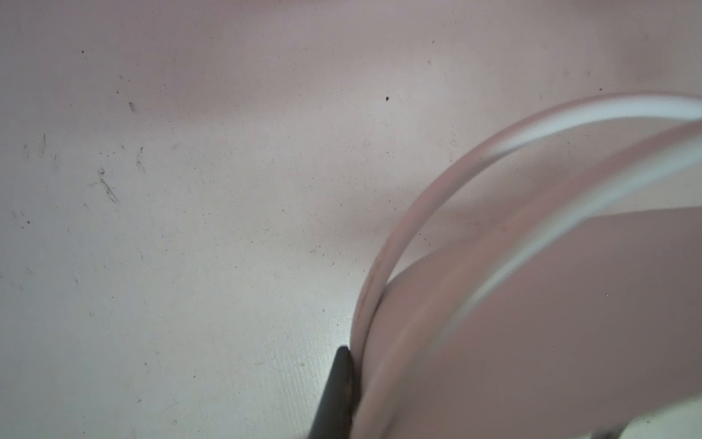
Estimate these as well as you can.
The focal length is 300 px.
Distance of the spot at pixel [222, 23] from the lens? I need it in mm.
184 mm

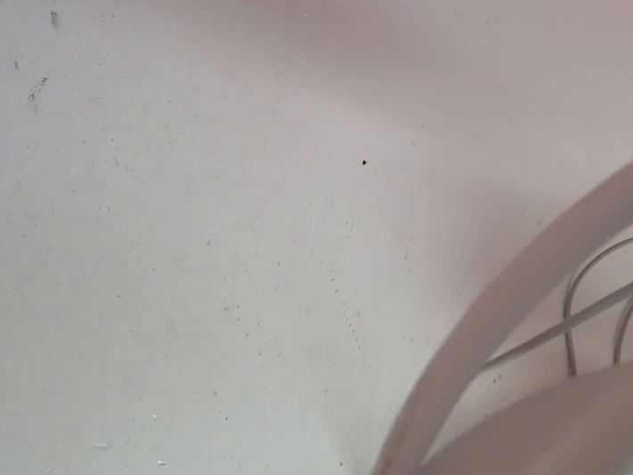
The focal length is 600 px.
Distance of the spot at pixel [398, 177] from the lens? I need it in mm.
359 mm

